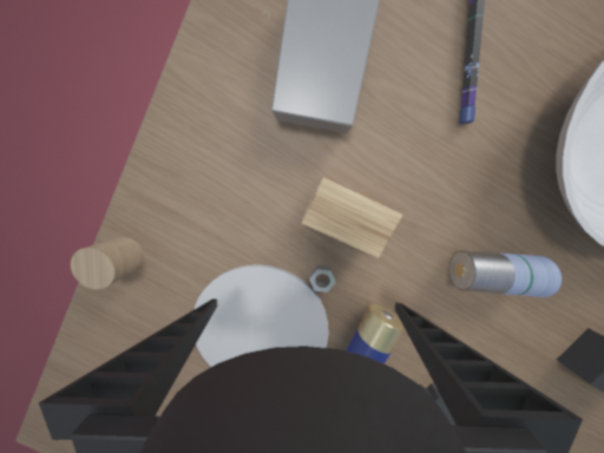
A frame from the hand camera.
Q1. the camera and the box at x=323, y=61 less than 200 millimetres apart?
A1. Yep

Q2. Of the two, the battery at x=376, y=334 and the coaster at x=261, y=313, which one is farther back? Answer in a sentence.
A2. Comparing the battery at x=376, y=334 with the coaster at x=261, y=313, the object at greater depth is the coaster.

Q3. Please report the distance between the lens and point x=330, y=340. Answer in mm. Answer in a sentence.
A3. The camera is separated from point x=330, y=340 by 176 millimetres.

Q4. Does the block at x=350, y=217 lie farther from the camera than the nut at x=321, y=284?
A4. Nope

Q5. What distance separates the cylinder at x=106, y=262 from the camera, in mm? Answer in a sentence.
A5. Along the camera's viewing axis, the cylinder at x=106, y=262 is 140 millimetres out.

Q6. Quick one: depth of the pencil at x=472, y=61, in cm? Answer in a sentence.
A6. The z-distance from the camera to the pencil at x=472, y=61 is 12.7 centimetres.

